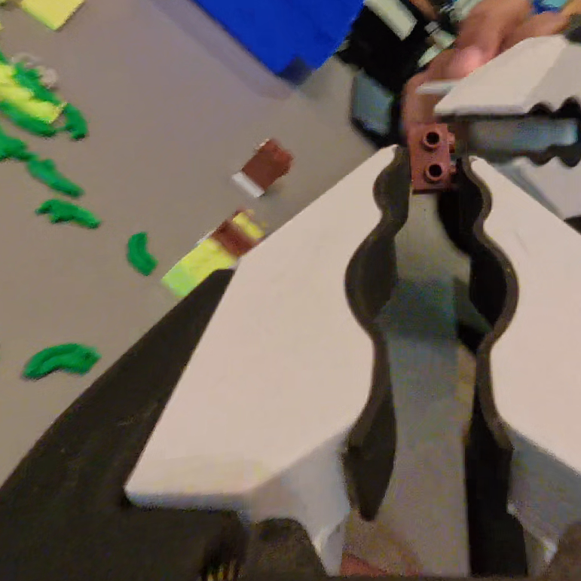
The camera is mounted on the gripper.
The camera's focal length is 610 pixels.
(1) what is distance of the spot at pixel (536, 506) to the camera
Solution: 7.0 centimetres
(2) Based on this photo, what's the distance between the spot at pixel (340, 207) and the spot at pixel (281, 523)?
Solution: 5.9 centimetres
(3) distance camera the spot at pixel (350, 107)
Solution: 56.4 centimetres
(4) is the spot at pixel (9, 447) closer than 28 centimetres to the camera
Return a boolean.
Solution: true
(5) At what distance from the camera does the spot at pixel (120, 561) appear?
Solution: 6.8 centimetres
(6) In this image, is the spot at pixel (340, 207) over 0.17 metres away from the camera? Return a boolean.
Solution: false
